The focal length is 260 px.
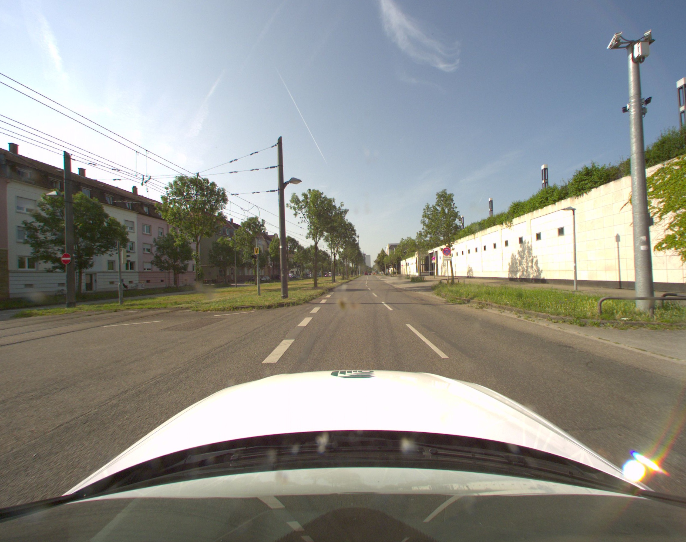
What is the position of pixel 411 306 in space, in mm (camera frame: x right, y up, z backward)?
(3151, -1620, -11994)

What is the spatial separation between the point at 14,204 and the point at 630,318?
47.5 metres

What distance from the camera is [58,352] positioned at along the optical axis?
5.54 meters

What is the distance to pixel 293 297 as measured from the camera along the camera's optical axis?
610 inches

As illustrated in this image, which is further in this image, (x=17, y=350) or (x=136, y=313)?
(x=136, y=313)

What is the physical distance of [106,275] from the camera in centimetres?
3729

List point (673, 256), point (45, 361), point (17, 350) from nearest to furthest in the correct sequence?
point (45, 361)
point (17, 350)
point (673, 256)

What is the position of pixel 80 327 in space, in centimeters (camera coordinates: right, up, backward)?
(-812, -173, -832)

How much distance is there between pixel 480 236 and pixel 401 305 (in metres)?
23.7

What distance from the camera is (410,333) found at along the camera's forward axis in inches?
262

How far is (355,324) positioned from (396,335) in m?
1.80

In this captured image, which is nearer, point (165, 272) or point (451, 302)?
point (451, 302)

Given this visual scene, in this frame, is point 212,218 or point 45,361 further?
point 212,218

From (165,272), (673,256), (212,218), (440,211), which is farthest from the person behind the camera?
(165,272)

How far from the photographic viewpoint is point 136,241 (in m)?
42.3

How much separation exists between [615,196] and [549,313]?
1171cm

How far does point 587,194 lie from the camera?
1565 centimetres

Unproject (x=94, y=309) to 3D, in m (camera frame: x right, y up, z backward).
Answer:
(-12.54, -1.94, -13.54)

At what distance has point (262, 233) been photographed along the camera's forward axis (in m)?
38.3

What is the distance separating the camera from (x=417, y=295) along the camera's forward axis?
17471 millimetres

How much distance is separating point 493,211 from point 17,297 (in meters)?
52.7

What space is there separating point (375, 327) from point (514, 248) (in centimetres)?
2263

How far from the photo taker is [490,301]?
11077 mm
